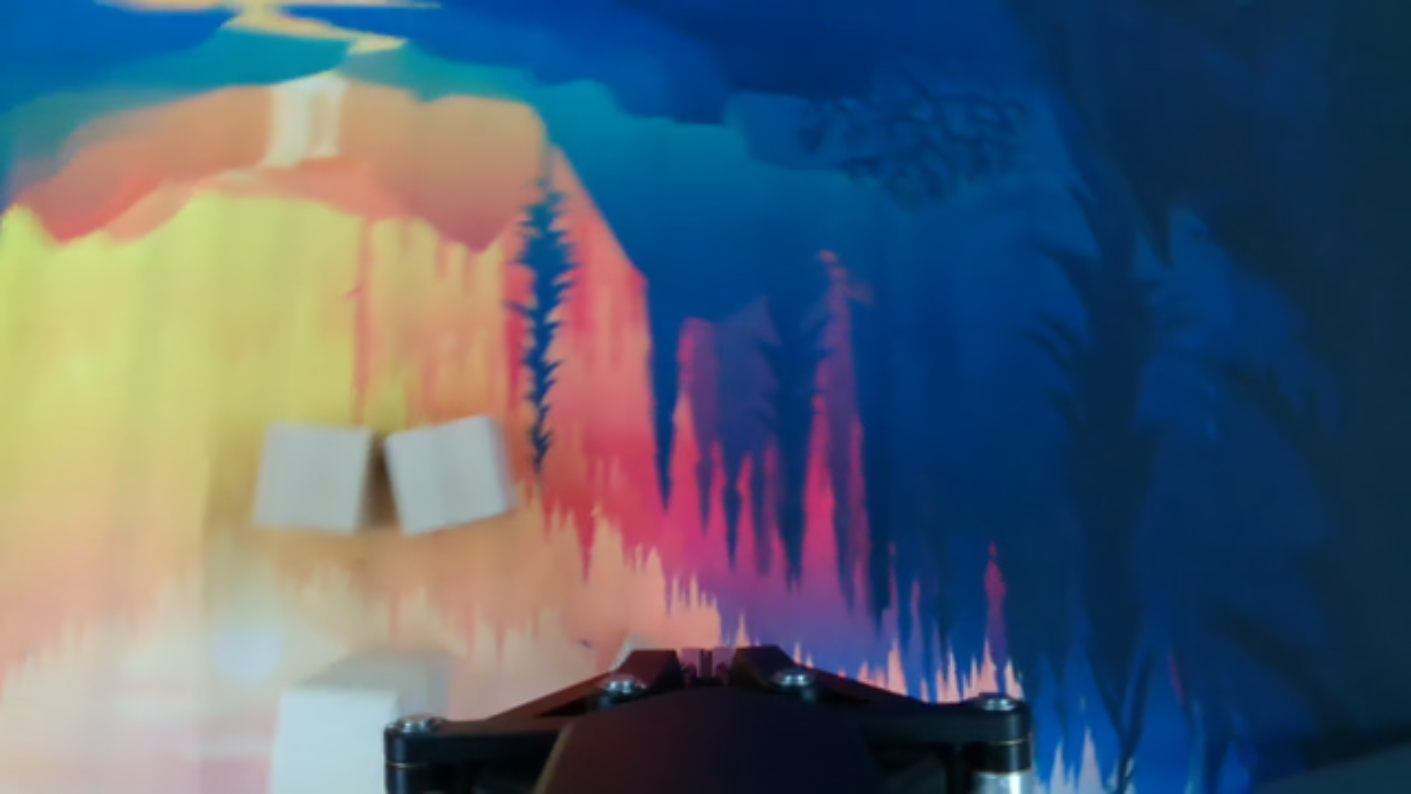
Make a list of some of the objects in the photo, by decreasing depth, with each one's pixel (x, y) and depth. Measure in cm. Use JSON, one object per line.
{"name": "white cube", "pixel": [457, 473], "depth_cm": 29.9}
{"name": "white cube", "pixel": [309, 477], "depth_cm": 29.6}
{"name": "white cube", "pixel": [331, 724], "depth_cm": 26.0}

